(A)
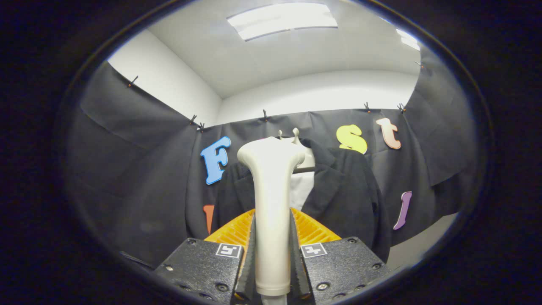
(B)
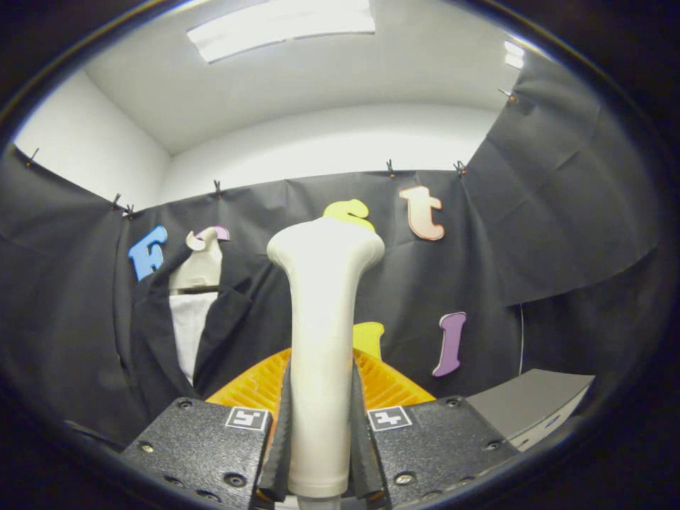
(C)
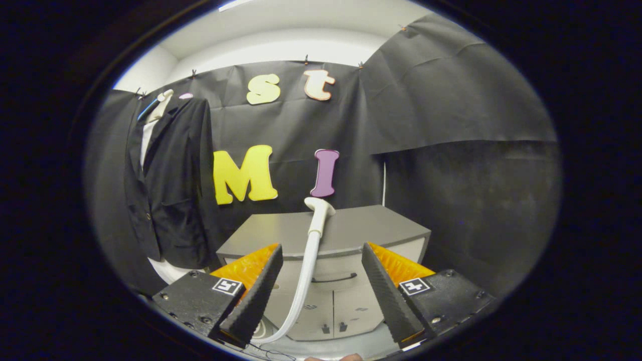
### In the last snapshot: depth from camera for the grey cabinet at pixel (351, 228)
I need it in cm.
46.3

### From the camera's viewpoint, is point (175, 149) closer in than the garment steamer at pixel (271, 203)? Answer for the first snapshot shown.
No

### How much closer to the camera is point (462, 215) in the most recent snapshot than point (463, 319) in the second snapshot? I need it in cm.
40.0

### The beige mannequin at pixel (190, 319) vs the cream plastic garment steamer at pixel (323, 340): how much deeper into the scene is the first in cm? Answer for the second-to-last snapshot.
21.4

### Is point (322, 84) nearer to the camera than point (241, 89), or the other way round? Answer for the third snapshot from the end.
point (322, 84)

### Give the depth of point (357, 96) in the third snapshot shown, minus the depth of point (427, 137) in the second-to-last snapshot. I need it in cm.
-38.6

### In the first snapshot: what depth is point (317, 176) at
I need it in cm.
28.9

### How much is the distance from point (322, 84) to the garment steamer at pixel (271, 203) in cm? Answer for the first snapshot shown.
174.0

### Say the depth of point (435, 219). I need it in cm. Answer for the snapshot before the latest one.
93.9

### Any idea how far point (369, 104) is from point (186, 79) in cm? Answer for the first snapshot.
208.0

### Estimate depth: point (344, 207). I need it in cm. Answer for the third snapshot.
102.4

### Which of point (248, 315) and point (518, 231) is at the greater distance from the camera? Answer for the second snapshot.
point (518, 231)

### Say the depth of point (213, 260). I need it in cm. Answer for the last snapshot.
39.6

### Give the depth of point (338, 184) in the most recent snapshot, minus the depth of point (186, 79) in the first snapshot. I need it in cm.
-24.8

